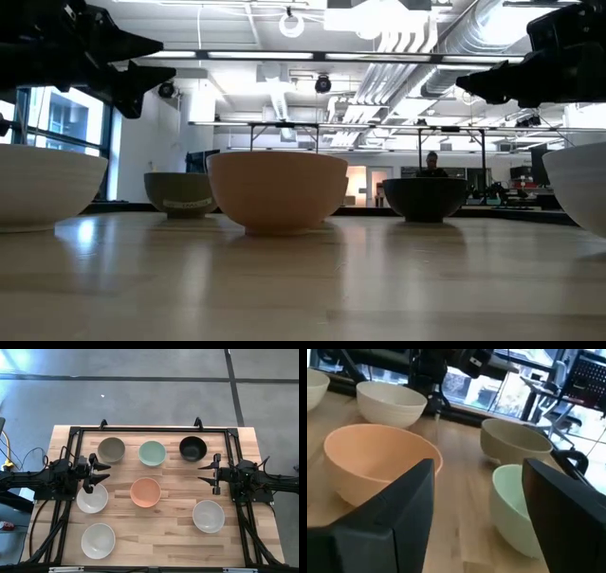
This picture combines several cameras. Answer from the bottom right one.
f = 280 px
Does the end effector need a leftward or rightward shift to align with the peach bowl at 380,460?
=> In this image, the peach bowl at 380,460 sits on the gripper's left.
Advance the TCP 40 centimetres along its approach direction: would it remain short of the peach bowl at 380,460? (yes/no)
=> no
